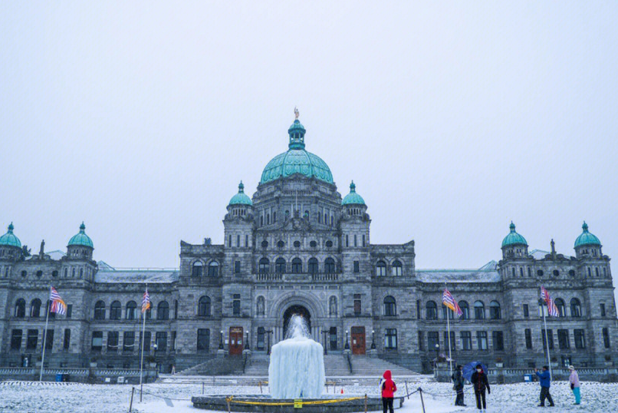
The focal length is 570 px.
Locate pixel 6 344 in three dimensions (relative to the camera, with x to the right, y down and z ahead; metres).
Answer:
(-34.09, 15.51, 62.81)

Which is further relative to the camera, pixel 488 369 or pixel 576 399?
pixel 488 369

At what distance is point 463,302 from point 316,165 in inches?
982

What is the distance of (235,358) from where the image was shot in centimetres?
5565

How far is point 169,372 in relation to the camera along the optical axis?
60.6 meters

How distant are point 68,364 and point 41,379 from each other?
56.7 ft

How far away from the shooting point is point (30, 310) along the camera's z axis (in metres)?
64.2

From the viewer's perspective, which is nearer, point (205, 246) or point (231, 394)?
point (231, 394)

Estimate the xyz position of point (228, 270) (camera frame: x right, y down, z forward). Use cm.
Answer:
(-870, 688, 6089)

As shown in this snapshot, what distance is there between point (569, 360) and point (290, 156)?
40.6 metres

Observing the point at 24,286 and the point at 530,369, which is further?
the point at 24,286

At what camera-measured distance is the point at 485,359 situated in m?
65.6

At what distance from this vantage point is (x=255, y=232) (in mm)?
63359

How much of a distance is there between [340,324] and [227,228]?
15.9 m

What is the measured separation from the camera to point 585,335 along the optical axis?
6511cm

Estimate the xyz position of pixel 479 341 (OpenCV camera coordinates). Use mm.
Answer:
(19806, 15769, 66849)

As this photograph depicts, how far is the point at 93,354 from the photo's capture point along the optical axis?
64670mm

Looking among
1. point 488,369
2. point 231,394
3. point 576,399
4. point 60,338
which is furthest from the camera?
point 60,338

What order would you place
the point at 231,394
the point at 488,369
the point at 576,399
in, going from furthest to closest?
the point at 488,369 > the point at 231,394 > the point at 576,399

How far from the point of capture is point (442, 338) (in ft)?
219

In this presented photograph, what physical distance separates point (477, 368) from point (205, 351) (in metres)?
43.3

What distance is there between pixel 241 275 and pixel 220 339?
7.13m

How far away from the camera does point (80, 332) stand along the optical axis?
2491 inches
